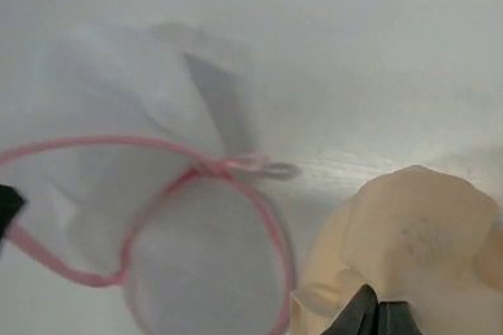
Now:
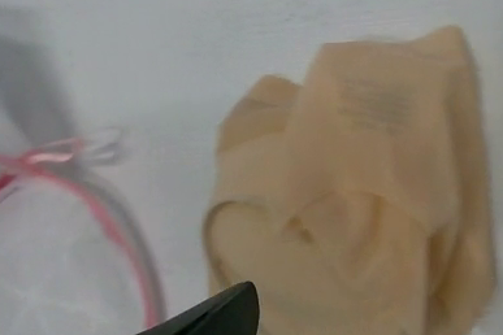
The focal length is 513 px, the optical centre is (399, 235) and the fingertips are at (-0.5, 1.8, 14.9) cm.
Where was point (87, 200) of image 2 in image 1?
[256, 204]
